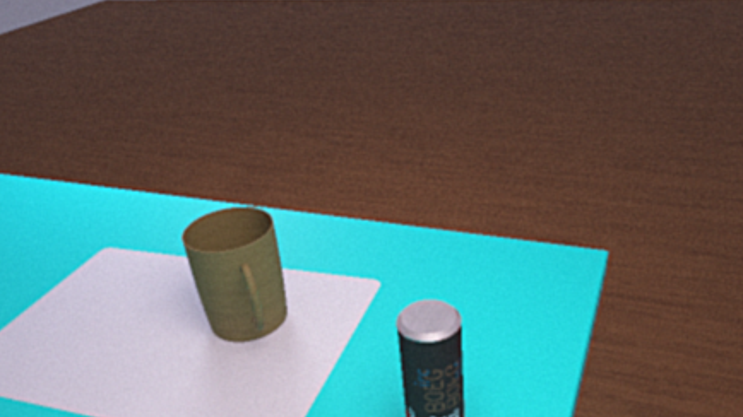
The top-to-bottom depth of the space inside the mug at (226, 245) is 12 centimeters.
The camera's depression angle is 28 degrees.
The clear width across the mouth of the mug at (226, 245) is 10 centimeters.
